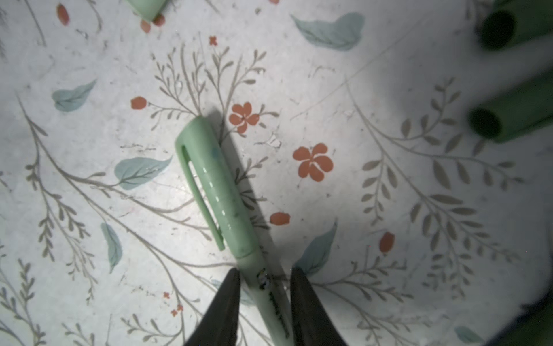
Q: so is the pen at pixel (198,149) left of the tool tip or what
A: Yes.
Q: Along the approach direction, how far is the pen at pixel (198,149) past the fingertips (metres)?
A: 0.012
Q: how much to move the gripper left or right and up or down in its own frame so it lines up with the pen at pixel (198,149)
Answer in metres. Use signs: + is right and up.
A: -0.029, 0.059
